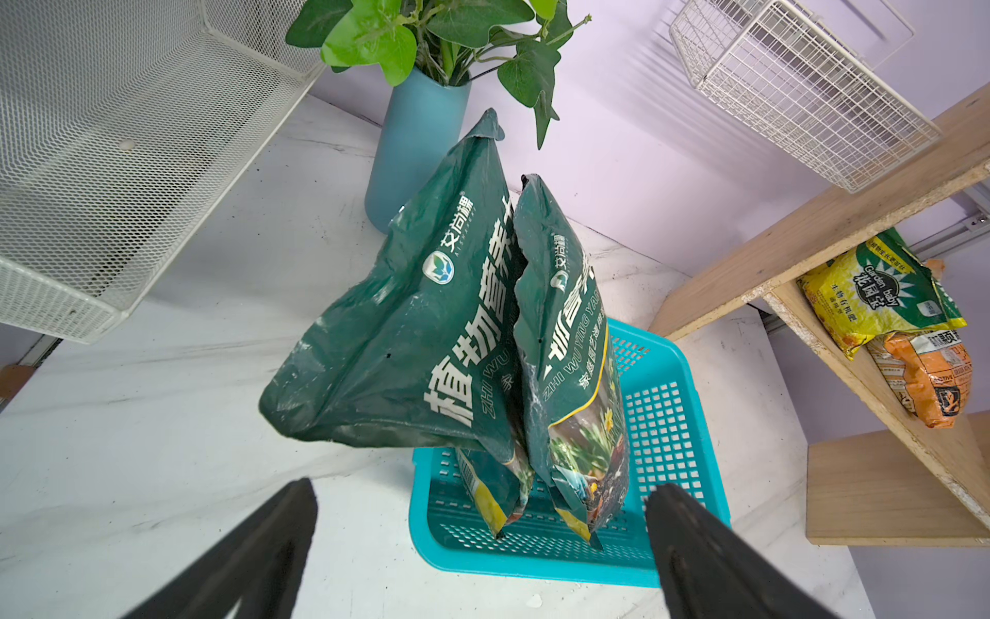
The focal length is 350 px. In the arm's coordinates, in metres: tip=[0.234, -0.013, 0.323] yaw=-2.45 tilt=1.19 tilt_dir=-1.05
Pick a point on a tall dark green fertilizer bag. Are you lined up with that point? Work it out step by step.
Tall dark green fertilizer bag: at (400, 372)
Going straight down, the gripper lands at: (364, 575)
Error right in the picture ≈ -0.024 m (measured parallel to the ground, though from here the point appears right of the landing spot)
Error up in the picture ≈ 0.062 m
Picture right, in the arm's axes = (cos(yaw), sin(yaw)) = (cos(-2.45), sin(-2.45)) = (-0.770, -0.638)
Picture up, in the arm's axes = (-sin(yaw), cos(yaw)) = (0.638, -0.770)
Move = error right × picture right + error up × picture up = -0.024 × (-0.770, -0.638) + 0.062 × (0.638, -0.770) = (0.058, -0.032) m
Goal = tip + move = (0.234, -0.013) + (0.058, -0.032) = (0.292, -0.045) m
Length of the move = √(0.058² + (-0.032)²) = 0.066 m
Lined up (within 0.02 m)? 0.066 ≥ 0.02, so no
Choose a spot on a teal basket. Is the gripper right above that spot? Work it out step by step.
Teal basket: at (538, 549)
Going straight down, the gripper lands at: (364, 575)
Error right in the picture ≈ 0.136 m
Error up in the picture ≈ 0.016 m
Picture right, in the arm's axes = (cos(yaw), sin(yaw)) = (cos(-2.45), sin(-2.45)) = (-0.770, -0.638)
Picture up, in the arm's axes = (-sin(yaw), cos(yaw)) = (0.638, -0.770)
Move = error right × picture right + error up × picture up = 0.136 × (-0.770, -0.638) + 0.016 × (0.638, -0.770) = (-0.095, -0.099) m
Goal = tip + move = (0.234, -0.013) + (-0.095, -0.099) = (0.139, -0.112) m
Length of the move = √((-0.095)² + (-0.099)²) = 0.137 m
Lined up (within 0.02 m)? 0.137 ≥ 0.02, so no
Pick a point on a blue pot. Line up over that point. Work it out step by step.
Blue pot: at (424, 117)
Going straight down, the gripper lands at: (364, 575)
Error right in the picture ≈ -0.040 m (measured parallel to the ground, though from here the point appears right of the landing spot)
Error up in the picture ≈ 0.341 m
Picture right, in the arm's axes = (cos(yaw), sin(yaw)) = (cos(-2.45), sin(-2.45)) = (-0.770, -0.638)
Picture up, in the arm's axes = (-sin(yaw), cos(yaw)) = (0.638, -0.770)
Move = error right × picture right + error up × picture up = -0.040 × (-0.770, -0.638) + 0.341 × (0.638, -0.770) = (0.248, -0.237) m
Goal = tip + move = (0.234, -0.013) + (0.248, -0.237) = (0.482, -0.250) m
Length of the move = √(0.248² + (-0.237)²) = 0.343 m
Already lined up (within 0.02 m)? 0.343 ≥ 0.02, so no
